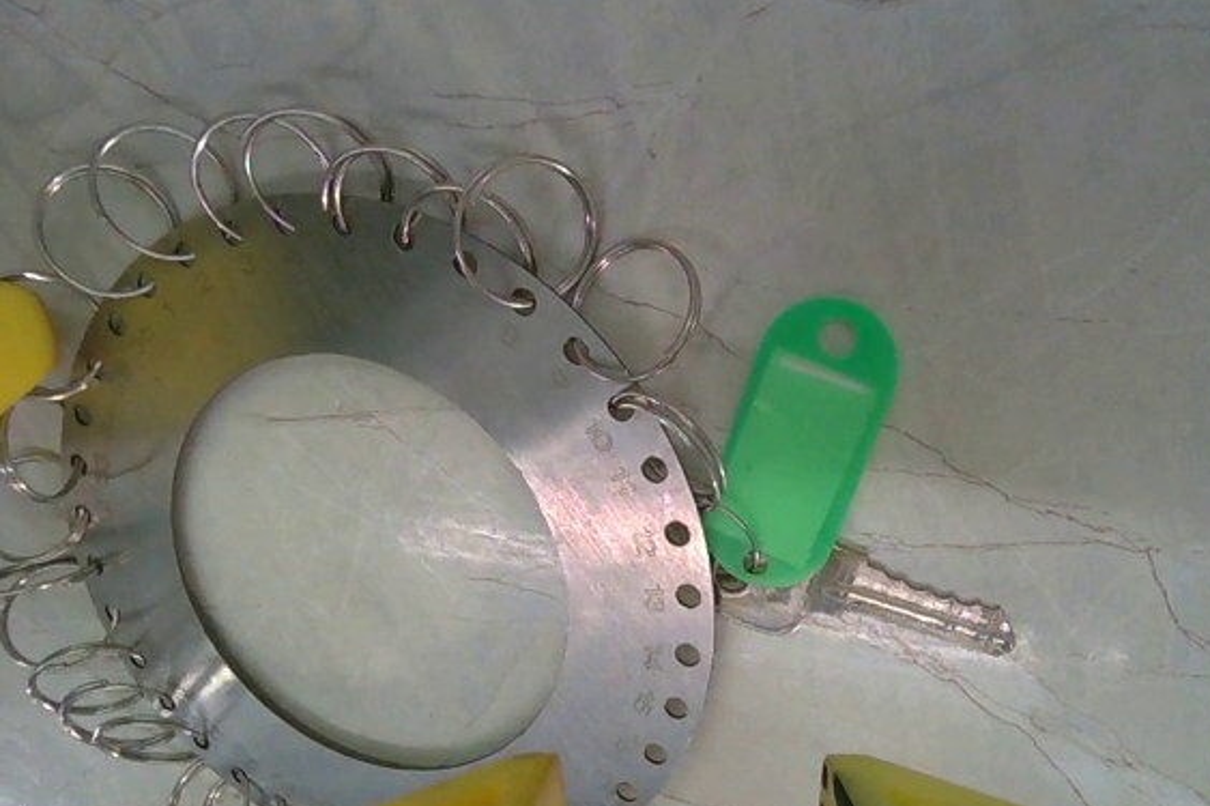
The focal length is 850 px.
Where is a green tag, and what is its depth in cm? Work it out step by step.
Location: (824, 381)
Endpoints: (754, 583), (850, 301)
Apparent size = √((850 − 754)² + (583 − 301)²) = 298 px
Physical size ≈ 4.9 cm
Depth = focal length × physical size ÷ apparent size = 850 × 4.9 ÷ 298 = 14.0 cm
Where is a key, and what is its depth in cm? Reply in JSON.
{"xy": [852, 589], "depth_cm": 14.3}
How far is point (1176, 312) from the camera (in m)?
0.119
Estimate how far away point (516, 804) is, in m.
0.077
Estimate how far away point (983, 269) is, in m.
0.124
